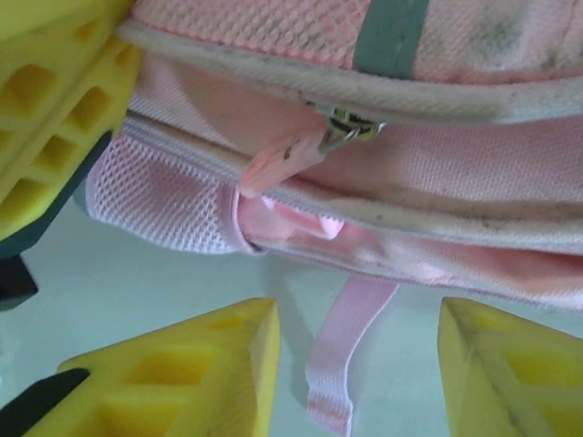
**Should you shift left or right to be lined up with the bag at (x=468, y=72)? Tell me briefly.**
Easy: right.

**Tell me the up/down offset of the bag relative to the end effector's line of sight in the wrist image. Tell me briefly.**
4.9 cm up relative to the gripper axis.

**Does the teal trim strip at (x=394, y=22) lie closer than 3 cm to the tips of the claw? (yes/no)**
No

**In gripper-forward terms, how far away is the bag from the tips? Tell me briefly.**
0.9 cm in the pointing direction.

